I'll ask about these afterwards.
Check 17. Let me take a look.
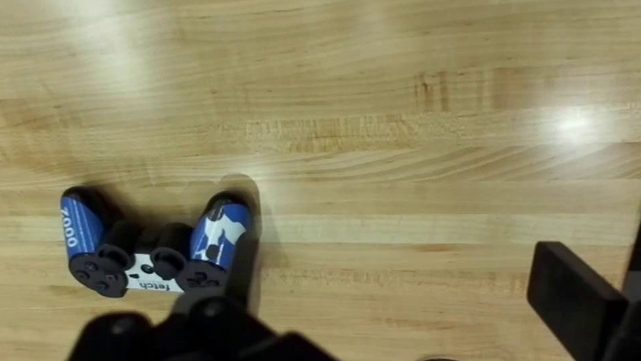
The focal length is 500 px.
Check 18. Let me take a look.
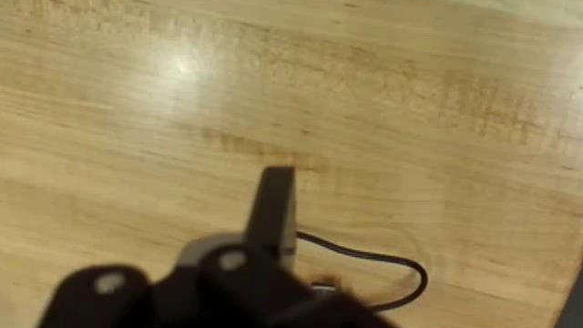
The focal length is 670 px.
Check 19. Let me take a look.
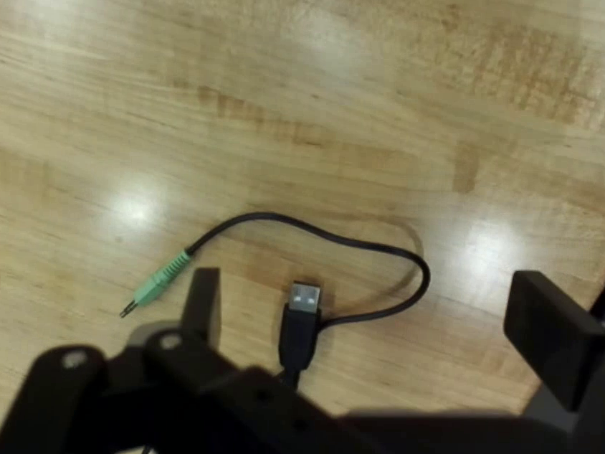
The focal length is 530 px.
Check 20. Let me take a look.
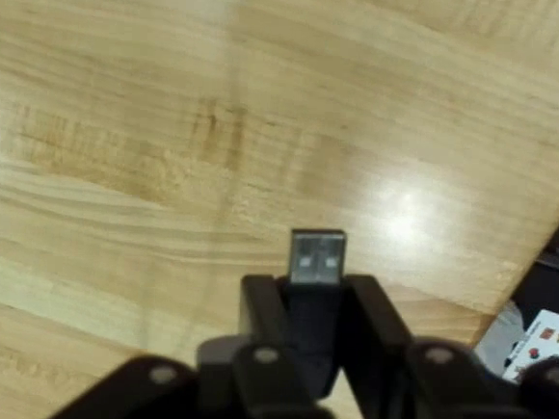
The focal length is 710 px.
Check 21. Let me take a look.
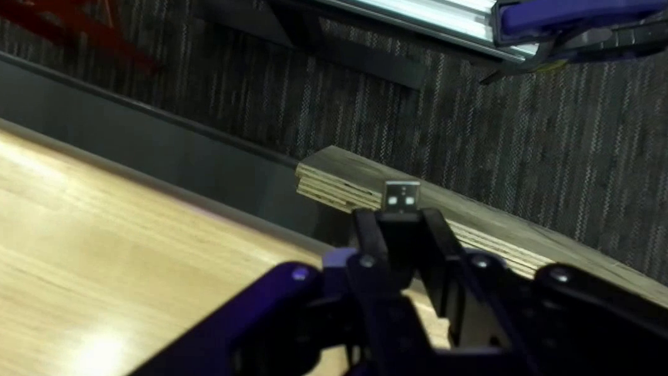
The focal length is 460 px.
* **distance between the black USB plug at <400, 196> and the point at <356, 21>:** 0.210 m.
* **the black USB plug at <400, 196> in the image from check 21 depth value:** 0.168 m.
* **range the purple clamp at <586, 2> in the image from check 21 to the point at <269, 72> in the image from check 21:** 1.006 m.
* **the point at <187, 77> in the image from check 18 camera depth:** 0.284 m.
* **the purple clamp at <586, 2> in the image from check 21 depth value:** 0.258 m.
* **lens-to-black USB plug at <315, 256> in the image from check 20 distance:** 0.167 m.
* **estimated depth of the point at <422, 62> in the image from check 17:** 0.312 m.
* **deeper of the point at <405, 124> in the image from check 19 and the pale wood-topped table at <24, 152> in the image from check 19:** The pale wood-topped table at <24, 152> in the image from check 19.
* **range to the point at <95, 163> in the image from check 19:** 0.228 m.
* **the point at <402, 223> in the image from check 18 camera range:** 0.295 m.
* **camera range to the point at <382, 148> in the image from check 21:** 1.199 m.
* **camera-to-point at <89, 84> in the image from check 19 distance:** 0.215 m.
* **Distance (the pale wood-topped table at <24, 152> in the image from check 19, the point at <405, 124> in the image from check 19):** 0.167 m.
